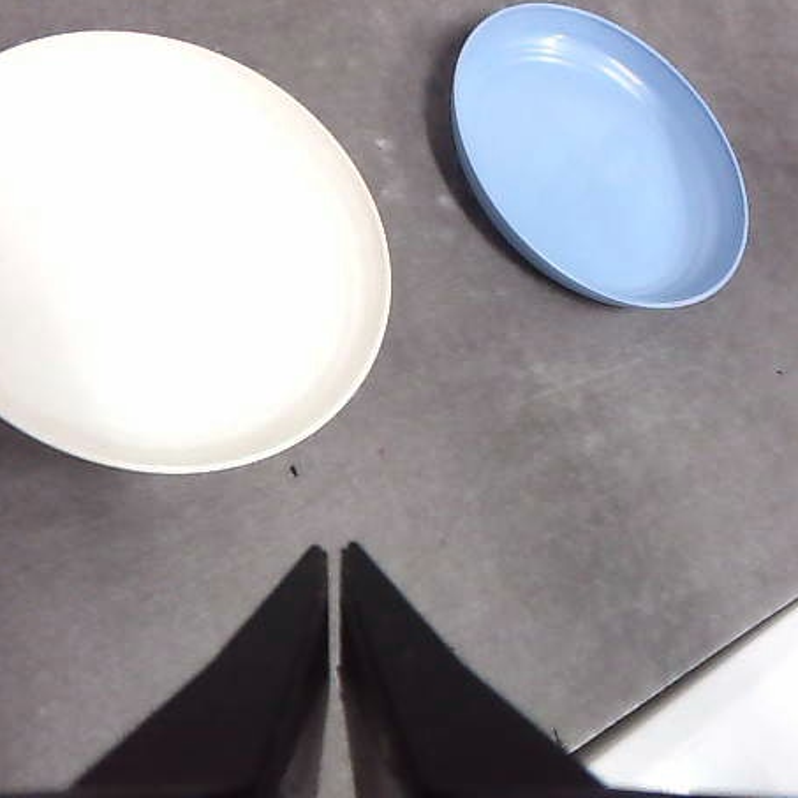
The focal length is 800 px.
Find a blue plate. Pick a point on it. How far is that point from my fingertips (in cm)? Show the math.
Where the fingertips would meet: pixel (341, 568), depth ≈ 12.3 cm
Blue plate: pixel (601, 150), depth ≈ 48.4 cm
Ahead = object depth - fingertip depth = 48.4 - 12.3 = 36.1 cm
Right of the fingertips ≈ 15.9 cm
Down from the fingertips ≈ -16.6 cm
Total distance = √(ahead² + right² + down²) = √(36.1² + 15.9² + (-16.6)²) = 42.8 cm
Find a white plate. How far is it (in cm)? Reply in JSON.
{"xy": [138, 249], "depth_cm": 35.0}
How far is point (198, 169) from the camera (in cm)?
37.3
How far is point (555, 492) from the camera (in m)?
0.386
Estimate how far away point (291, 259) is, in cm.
37.2
